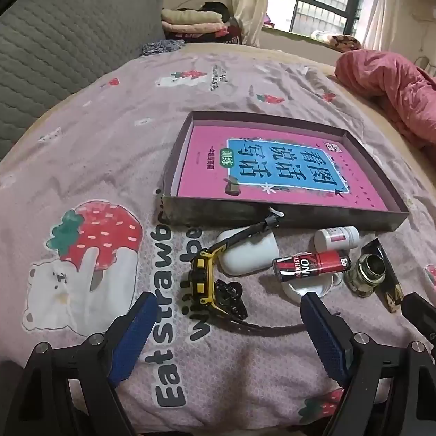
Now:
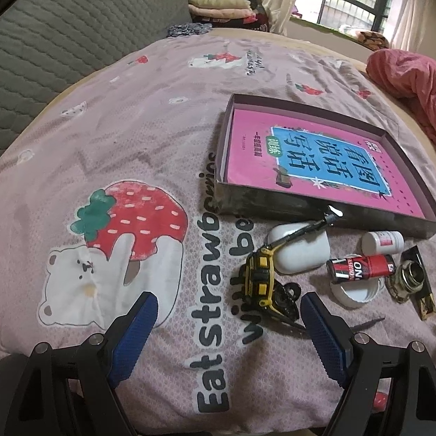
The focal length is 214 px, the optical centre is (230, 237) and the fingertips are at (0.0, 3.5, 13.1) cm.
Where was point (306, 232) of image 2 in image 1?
[250, 234]
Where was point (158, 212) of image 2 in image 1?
[118, 227]
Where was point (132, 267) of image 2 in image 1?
[97, 276]
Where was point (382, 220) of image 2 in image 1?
[335, 216]
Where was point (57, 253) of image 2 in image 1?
[36, 267]
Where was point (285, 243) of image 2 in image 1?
[227, 246]
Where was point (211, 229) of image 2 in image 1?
[163, 239]
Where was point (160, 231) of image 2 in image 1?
[119, 243]
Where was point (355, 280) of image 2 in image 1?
[302, 277]
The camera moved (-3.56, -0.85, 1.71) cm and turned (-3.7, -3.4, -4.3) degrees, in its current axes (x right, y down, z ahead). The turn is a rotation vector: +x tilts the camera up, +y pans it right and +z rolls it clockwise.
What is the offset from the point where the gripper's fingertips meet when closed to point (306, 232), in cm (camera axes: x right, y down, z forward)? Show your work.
Same point in image 1: (250, 234)
Lens distortion: too large to triangulate
Depth by eye ≈ 17.9 cm
Right of the camera ≈ 6.6 cm
Down from the camera ≈ -0.5 cm
Offset = (right, down, depth) - fingertips = (6.6, -0.5, 17.9) - (0.0, 3.5, 13.1) = (6.6, -4.0, 4.8) cm
Between the fingers? no
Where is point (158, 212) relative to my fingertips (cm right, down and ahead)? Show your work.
Same point in image 1: (118, 227)
Lens distortion: too large to triangulate
Depth by eye ≈ 18.9 cm
Right of the camera ≈ -6.7 cm
Down from the camera ≈ -2.3 cm
Offset = (right, down, depth) - fingertips = (-6.7, -2.3, 18.9) - (0.0, 3.5, 13.1) = (-6.7, -5.8, 5.8) cm
Between the fingers? no
